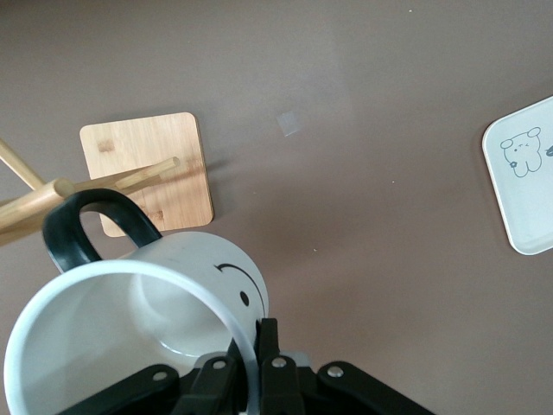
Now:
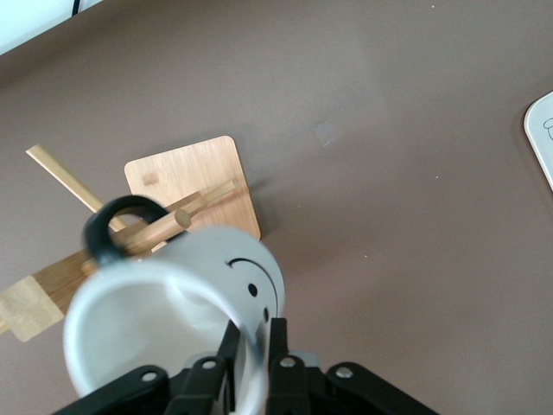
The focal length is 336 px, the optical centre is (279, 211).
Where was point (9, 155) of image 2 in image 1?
out of view
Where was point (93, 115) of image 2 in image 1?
[51, 71]
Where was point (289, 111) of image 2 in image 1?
[255, 96]
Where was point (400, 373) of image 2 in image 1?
hidden
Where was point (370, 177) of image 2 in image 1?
[328, 173]
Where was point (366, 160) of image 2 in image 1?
[326, 155]
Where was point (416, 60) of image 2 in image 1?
[388, 62]
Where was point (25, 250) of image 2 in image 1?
out of view
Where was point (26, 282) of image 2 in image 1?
out of view
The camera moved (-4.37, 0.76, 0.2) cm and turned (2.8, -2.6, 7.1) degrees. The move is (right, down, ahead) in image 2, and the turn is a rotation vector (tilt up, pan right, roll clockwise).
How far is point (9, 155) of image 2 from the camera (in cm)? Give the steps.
Same point in image 1: out of view, so can't triangulate
Depth: about 47.1 cm
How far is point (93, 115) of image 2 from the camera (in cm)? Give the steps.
Same point in image 1: (51, 71)
Lens distortion: small
Corrected for the turn = (51, 71) rotated by (-2.8, 2.6, -7.1) degrees = (62, 120)
Shift in x = 62 - 93 = -31 px
Pixels from centre = 62 - 279 = -217 px
Depth = (focal length * move right - pixels from centre * move ahead) / shift = (336 * (-4.37) - (-217) * 0.2) / (-31) = (-1468.32 - (-43.4)) / (-31) = -1424.92 / (-31) = 46.0 cm
